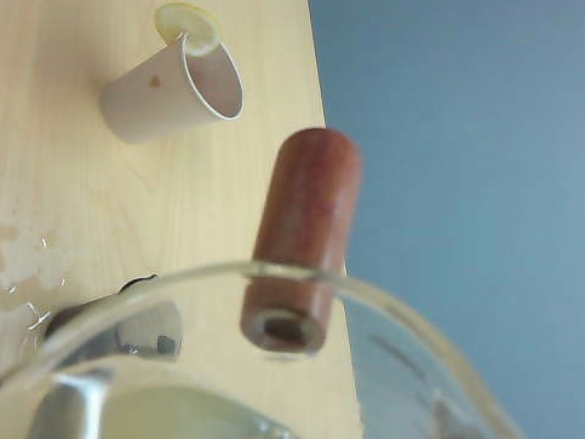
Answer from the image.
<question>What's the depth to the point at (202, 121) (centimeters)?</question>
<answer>That's 42.5 centimeters.</answer>
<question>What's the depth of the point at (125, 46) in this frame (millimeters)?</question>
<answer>492 millimeters or so.</answer>
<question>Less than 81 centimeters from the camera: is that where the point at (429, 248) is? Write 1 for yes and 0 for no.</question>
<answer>0</answer>
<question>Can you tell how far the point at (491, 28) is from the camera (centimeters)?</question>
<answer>Depth: 188.4 centimeters.</answer>
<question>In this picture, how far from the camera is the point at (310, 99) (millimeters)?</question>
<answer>The point at (310, 99) sits about 844 millimeters away.</answer>
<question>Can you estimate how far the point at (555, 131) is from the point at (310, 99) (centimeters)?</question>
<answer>The distance is about 112.3 centimeters.</answer>
